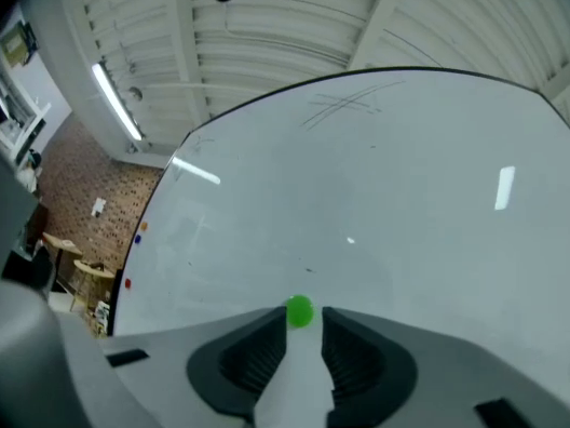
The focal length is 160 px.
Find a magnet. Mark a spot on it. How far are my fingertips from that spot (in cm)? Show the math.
Where the fingertips would meet: at (296, 301), depth ~ 10.7 cm
Magnet: at (300, 310), depth ~ 13.9 cm
Ahead = object depth - fingertip depth = 13.9 - 10.7 = 3.2 cm
Right of the fingertips ~ 0.2 cm
Down from the fingertips ~ 2.5 cm
Total distance = sqrt(ahead**2 + right**2 + down**2) = sqrt(3.2**2 + 0.2**2 + 2.5**2) = 4.1 cm
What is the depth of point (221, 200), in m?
0.253
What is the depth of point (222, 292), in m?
0.183
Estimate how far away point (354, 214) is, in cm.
16.7
